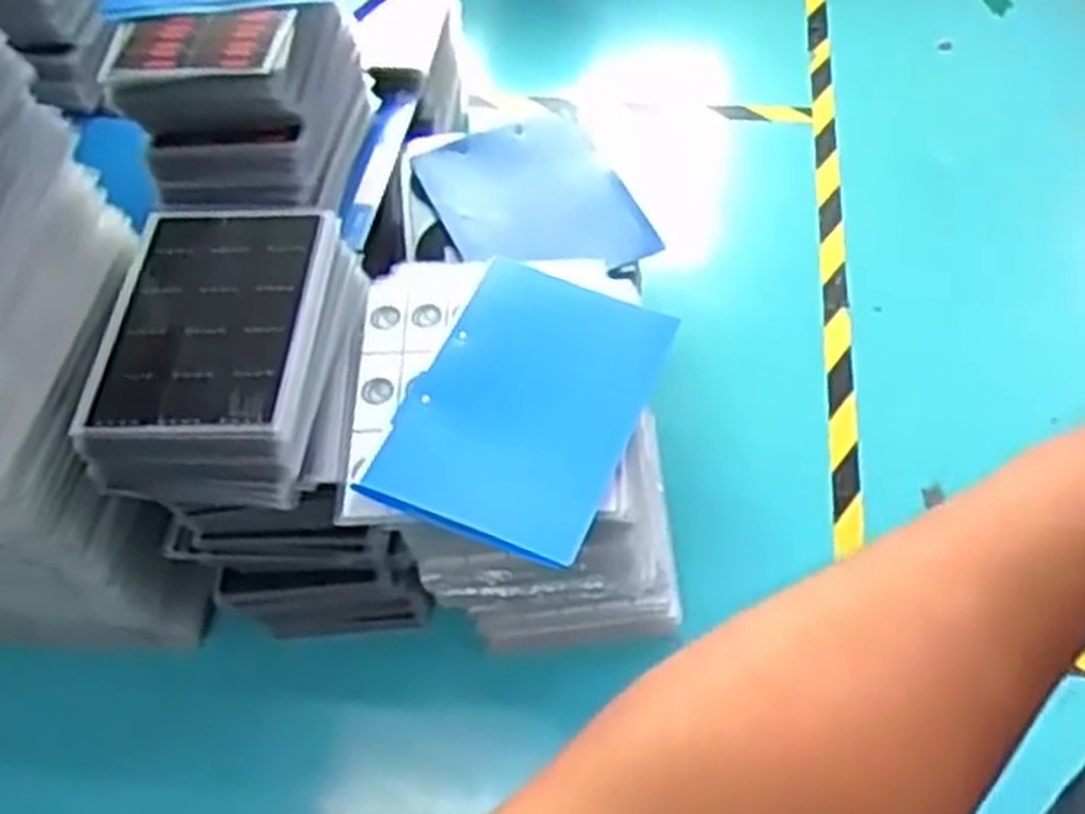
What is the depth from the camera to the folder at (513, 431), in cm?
111.2
